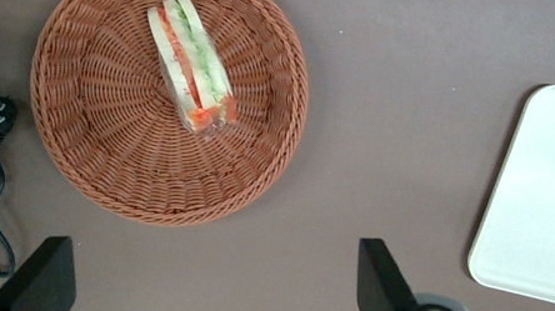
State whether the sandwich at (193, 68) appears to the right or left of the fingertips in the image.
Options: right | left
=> left
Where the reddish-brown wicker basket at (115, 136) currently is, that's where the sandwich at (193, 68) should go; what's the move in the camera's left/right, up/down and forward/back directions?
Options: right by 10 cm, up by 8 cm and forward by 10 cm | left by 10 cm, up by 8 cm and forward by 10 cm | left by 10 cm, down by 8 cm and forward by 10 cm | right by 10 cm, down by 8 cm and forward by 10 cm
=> left by 10 cm, down by 8 cm and forward by 10 cm
